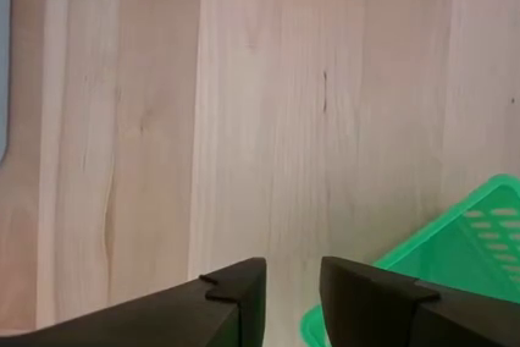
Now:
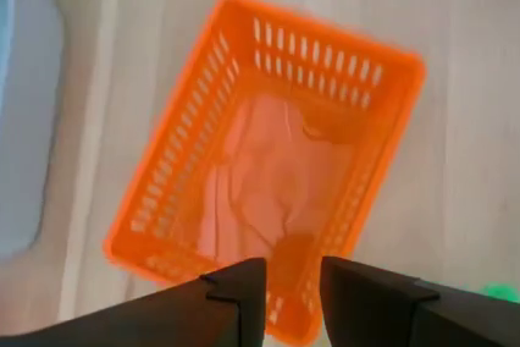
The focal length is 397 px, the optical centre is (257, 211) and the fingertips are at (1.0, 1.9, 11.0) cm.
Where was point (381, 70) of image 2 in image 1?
out of view
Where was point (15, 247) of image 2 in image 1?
out of view
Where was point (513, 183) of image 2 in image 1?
out of view
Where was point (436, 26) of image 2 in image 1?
out of view
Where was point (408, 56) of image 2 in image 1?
out of view
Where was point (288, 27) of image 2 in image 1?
out of view
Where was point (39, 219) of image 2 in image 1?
[6, 138]
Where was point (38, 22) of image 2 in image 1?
out of view
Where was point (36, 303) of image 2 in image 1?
[13, 228]
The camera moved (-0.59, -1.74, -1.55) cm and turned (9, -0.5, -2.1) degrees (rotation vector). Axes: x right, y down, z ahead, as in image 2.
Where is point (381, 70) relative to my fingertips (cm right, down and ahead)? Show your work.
Match in image 1: out of view, so can't triangulate
Depth by eye ≈ 20.5 cm
Right of the camera ≈ 6.5 cm
Down from the camera ≈ -7.4 cm
Offset = (right, down, depth) - fingertips = (6.5, -7.4, 20.5) - (1.0, 1.9, 11.0) = (5.5, -9.3, 9.5) cm
Would the fingertips close on that exact spot? no
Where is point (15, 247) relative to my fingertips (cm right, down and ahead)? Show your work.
Match in image 1: out of view, so can't triangulate
Depth by eye ≈ 24.1 cm
Right of the camera ≈ -14.9 cm
Down from the camera ≈ 2.2 cm
Offset = (right, down, depth) - fingertips = (-14.9, 2.2, 24.1) - (1.0, 1.9, 11.0) = (-15.9, 0.3, 13.1) cm
Would the fingertips close on that exact spot? no
